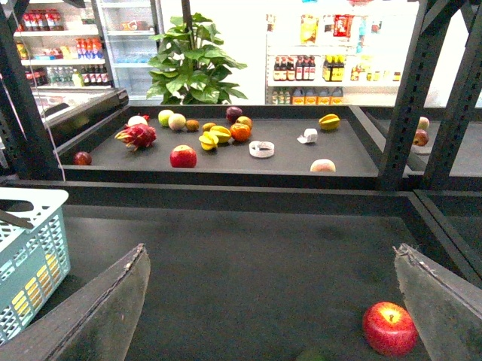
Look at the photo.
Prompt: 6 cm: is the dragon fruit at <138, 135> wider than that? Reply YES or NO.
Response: YES

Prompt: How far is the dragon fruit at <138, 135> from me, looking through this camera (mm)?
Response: Approx. 1188 mm

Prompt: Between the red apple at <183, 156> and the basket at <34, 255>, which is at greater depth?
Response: The red apple

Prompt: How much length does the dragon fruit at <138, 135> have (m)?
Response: Approx. 0.135 m

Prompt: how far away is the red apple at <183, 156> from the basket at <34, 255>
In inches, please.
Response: Approx. 23.3 in

